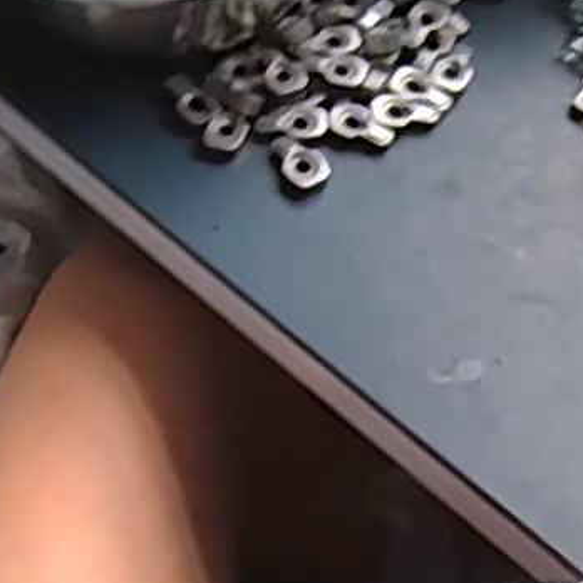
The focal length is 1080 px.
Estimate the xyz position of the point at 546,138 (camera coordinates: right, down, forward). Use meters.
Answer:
(0.115, -0.068, 0.475)

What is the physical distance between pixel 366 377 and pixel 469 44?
17.3cm

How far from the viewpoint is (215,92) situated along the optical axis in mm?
472

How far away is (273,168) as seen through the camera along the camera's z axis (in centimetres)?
46.6

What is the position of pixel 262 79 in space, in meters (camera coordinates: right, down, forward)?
(-0.013, -0.094, 0.474)

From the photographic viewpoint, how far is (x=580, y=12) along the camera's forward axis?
495 mm

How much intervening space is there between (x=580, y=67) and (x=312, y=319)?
17.9cm

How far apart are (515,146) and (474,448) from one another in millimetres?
141

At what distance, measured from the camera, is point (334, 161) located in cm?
46.3

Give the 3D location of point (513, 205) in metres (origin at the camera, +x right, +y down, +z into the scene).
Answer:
(0.095, -0.037, 0.455)

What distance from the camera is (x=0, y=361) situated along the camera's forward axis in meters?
0.54

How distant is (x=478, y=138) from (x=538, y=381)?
11.8cm

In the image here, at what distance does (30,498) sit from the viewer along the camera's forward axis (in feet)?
1.63

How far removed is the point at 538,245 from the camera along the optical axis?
445mm

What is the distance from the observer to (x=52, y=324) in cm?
53.3

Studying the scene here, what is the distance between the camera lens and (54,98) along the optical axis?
0.49m
